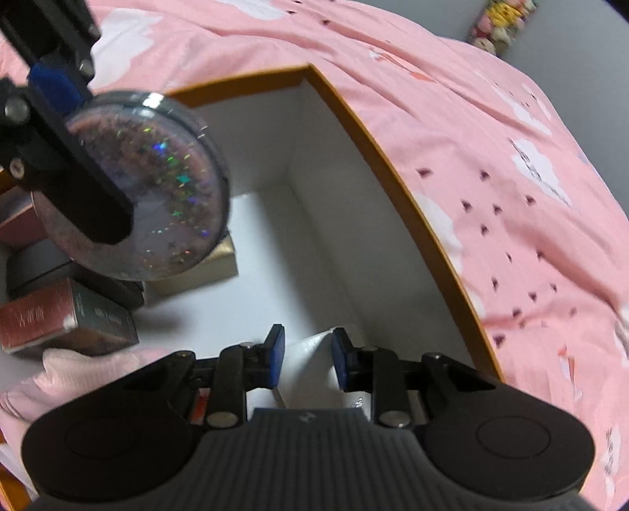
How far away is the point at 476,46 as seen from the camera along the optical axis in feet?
4.170

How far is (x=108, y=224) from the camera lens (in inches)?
2.65

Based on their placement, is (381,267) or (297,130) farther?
(297,130)

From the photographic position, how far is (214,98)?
13.5 cm

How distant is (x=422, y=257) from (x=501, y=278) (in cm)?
17.5

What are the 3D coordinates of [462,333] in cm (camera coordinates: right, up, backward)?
(6.0, -2.7, -10.1)

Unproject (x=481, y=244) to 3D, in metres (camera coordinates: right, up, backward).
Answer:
(0.161, 0.019, -0.241)

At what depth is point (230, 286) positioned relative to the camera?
0.649ft

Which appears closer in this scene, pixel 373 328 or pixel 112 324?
pixel 112 324

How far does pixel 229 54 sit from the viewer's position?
19.6 cm

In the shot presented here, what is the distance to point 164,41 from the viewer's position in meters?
0.188

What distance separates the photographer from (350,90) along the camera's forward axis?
244mm

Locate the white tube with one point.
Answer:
[310,346]

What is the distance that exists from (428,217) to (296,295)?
120mm

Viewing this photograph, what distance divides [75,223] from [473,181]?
0.302m

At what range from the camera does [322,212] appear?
19.5 centimetres

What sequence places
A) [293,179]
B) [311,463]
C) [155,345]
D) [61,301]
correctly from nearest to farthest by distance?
[311,463] < [61,301] < [155,345] < [293,179]

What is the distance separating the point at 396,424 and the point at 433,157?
241 millimetres
